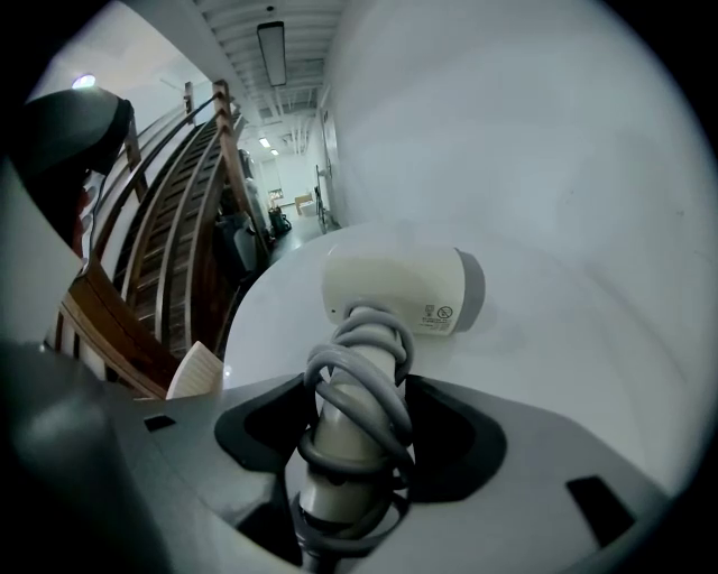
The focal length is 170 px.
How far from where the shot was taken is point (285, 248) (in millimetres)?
2584

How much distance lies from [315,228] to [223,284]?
2.355 meters

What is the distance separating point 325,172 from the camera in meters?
2.948

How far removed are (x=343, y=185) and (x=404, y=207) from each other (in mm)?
1530

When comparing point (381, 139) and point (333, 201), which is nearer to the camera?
point (381, 139)

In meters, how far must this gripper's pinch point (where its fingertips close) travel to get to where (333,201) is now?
3.471

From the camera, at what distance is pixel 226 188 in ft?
5.013

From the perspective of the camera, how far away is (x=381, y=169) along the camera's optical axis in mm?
999

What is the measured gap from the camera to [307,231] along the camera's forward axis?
317.2cm

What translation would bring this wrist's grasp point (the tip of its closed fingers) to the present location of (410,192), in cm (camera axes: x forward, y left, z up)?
(69.4, -28.5, 57.3)

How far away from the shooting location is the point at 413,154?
66.3 cm

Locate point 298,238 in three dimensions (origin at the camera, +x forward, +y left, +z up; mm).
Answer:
(2894, 1066, 942)

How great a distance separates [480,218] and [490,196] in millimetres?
80

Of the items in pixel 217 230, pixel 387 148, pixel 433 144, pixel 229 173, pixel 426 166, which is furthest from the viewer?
pixel 229 173

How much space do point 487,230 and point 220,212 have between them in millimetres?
2203

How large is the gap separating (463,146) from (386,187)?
659 millimetres

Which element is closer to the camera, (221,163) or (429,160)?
(429,160)

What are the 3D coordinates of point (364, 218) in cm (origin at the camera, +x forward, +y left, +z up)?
(161.8, -6.3, 72.7)

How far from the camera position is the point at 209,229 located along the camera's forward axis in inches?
44.78

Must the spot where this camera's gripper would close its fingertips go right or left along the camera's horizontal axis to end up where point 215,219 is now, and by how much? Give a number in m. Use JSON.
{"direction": "left", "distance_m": 1.347}

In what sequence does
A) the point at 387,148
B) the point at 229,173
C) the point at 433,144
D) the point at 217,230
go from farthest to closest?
the point at 229,173 → the point at 217,230 → the point at 387,148 → the point at 433,144

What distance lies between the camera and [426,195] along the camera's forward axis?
68.8cm

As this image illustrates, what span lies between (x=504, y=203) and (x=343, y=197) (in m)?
2.182

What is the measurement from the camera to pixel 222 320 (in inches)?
45.05

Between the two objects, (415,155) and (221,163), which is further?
(221,163)

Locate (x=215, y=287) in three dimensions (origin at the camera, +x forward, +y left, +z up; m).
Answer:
(1.145, 1.164, 0.021)
